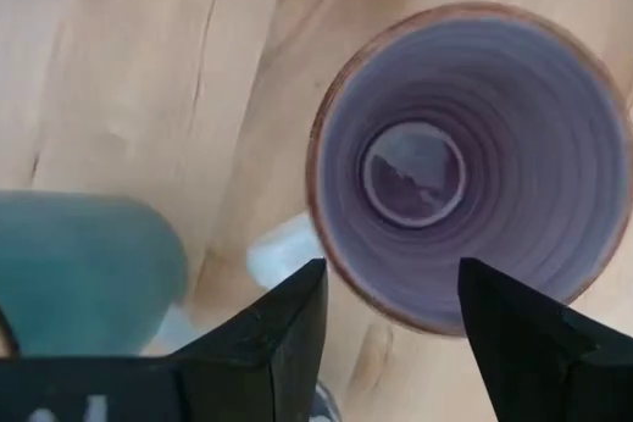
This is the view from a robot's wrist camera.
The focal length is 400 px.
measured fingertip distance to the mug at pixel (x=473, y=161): 90 mm.
